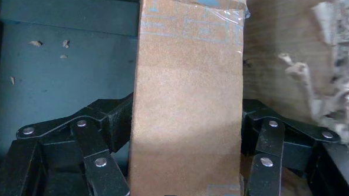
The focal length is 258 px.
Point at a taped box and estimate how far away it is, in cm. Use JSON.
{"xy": [190, 65], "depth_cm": 12.1}
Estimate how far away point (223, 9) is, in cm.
12.4
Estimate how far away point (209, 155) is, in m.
0.119
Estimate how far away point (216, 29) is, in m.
0.123
